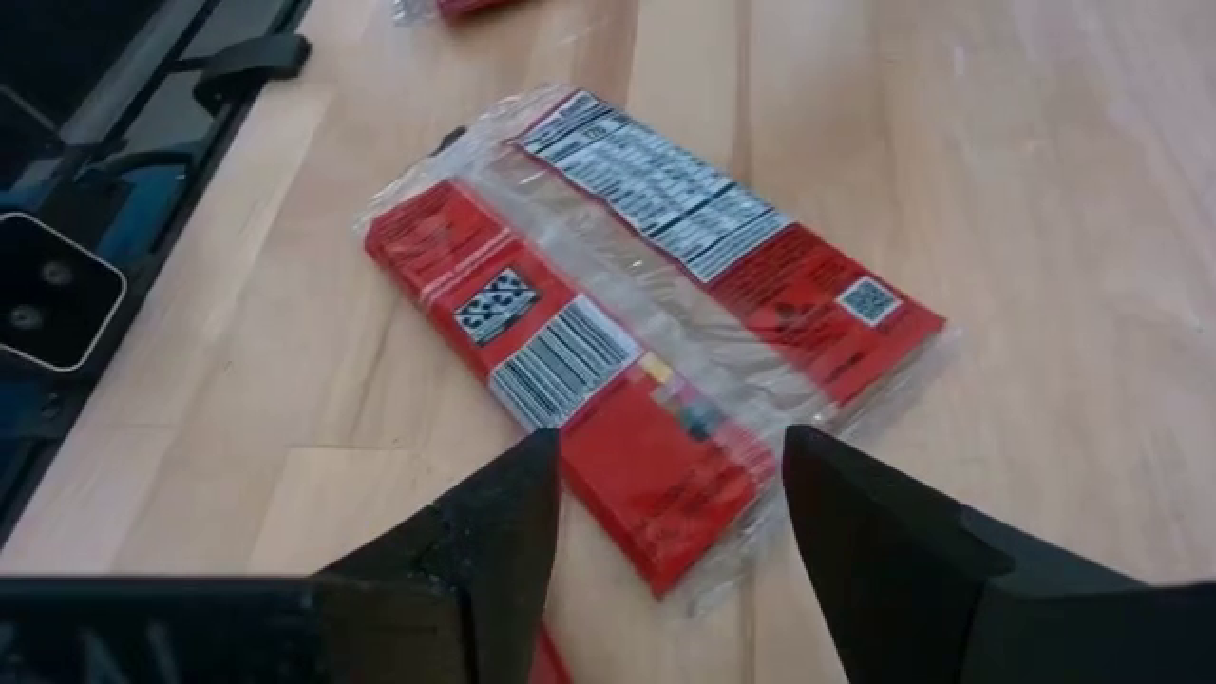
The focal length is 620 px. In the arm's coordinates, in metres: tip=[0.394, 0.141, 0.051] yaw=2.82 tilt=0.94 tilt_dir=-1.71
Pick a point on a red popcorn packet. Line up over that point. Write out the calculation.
Red popcorn packet: at (669, 468)
Where the gripper would land: (697, 512)
Offset right in the picture ≈ -0.006 m
Offset up in the picture ≈ 0.009 m
Picture right, in the arm's axes = (cos(yaw), sin(yaw)) = (cos(2.82), sin(2.82)) = (-0.949, 0.316)
Picture up, in the arm's axes = (-sin(yaw), cos(yaw)) = (-0.316, -0.949)
Move = offset right × picture right + offset up × picture up = -0.006 × (-0.949, 0.316) + 0.009 × (-0.316, -0.949) = (0.003, -0.010) m
Target = tip + move = (0.394, 0.141) + (0.003, -0.010) = (0.397, 0.131) m
Length of the move = √(0.003² + (-0.010)²) = 0.010 m
Already lined up (within 0.02 m)? 0.010 < 0.02, so yes
